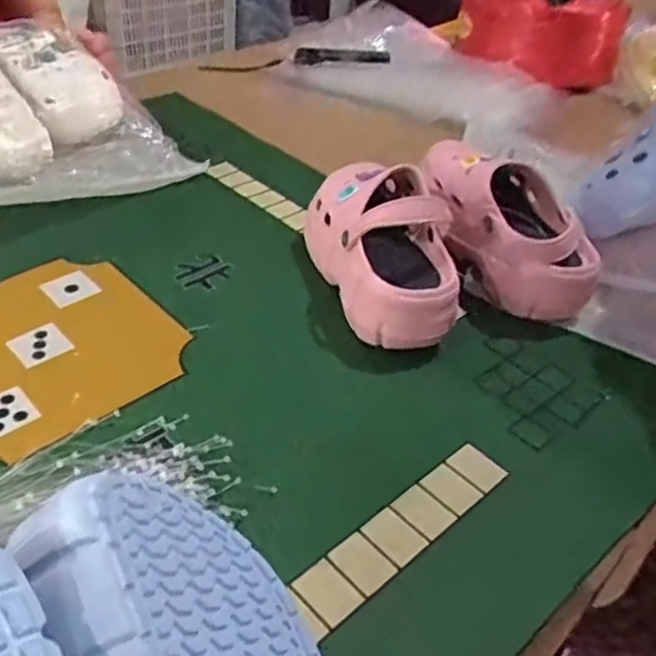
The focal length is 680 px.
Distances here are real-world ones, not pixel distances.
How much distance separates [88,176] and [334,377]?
36.3cm

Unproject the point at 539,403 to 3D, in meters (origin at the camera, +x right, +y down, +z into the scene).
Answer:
(0.183, 0.065, 0.591)

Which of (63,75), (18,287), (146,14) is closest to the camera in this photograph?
(18,287)

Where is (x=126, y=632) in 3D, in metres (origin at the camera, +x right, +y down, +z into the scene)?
(-0.062, 0.094, 0.211)

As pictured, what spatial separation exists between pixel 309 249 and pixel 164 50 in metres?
2.160

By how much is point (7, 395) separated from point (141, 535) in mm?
350

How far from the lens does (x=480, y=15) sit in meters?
1.244

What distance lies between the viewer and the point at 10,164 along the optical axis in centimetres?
72.0

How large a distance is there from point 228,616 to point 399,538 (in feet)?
0.807

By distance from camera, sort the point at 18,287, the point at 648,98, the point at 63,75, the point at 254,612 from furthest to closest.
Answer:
the point at 648,98 > the point at 63,75 > the point at 18,287 > the point at 254,612

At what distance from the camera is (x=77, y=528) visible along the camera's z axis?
0.229 metres

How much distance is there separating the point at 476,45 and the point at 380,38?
210 mm

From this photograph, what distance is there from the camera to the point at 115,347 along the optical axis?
0.595 metres

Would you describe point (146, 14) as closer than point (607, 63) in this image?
No

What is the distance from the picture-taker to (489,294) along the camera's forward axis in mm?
696

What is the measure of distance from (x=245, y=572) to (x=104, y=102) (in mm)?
707

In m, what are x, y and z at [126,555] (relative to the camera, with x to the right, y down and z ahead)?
(-0.068, 0.077, 0.232)

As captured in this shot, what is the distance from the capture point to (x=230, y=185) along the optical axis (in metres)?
0.866

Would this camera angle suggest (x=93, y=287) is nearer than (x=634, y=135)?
Yes

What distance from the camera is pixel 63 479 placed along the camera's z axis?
1.556ft

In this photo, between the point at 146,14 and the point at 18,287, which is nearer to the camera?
the point at 18,287

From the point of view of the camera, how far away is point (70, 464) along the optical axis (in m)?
0.480

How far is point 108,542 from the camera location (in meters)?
0.227
